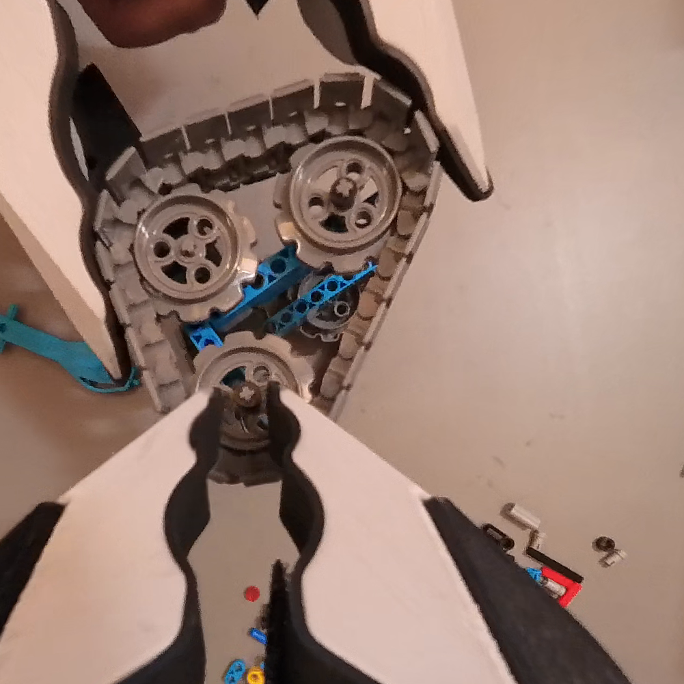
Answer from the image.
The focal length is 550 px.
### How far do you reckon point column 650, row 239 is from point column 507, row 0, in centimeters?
Approximately 13.6 cm.

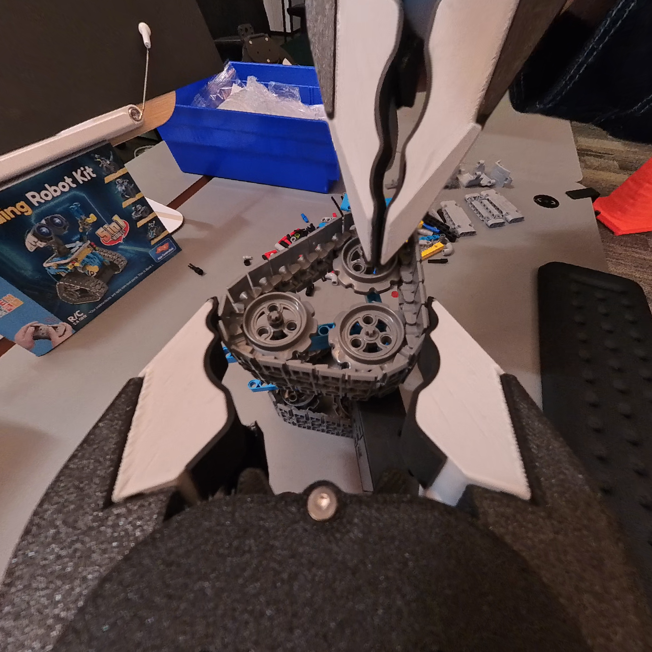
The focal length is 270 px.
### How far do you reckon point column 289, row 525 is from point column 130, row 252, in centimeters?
Approximately 36.1 cm.

